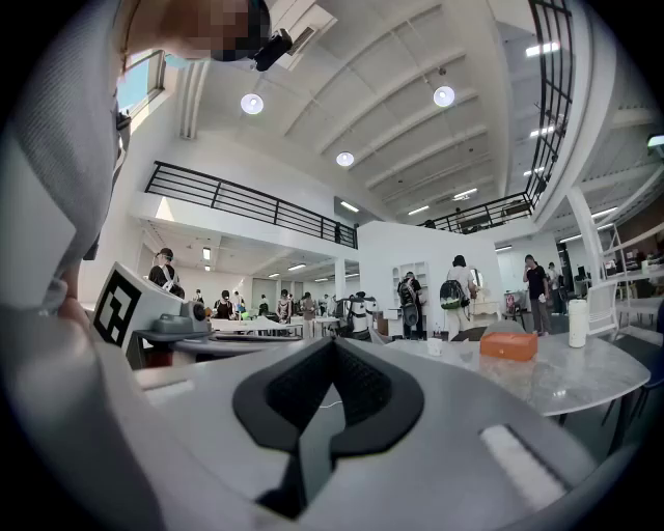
(1) Let me know the depth of the container seen at (435,345).
A) 1.11 metres
B) 0.38 metres
C) 1.91 metres
D) 0.65 metres
Solution: D)
(2) How far from the camera would you say the point at (380,244) is?
A) 2.01 metres
B) 4.64 metres
C) 3.05 metres
D) 1.32 metres
Solution: B)
(3) Which of these two is further from the camera: the point at (305,118), the point at (217,200)?
A) the point at (305,118)
B) the point at (217,200)
Solution: A)
(4) Not the pixel distance, the real one: how far is the point at (333,141) from the point at (217,200)?
A) 0.52 metres
B) 1.04 metres
C) 4.09 metres
D) 2.06 metres
Solution: C)
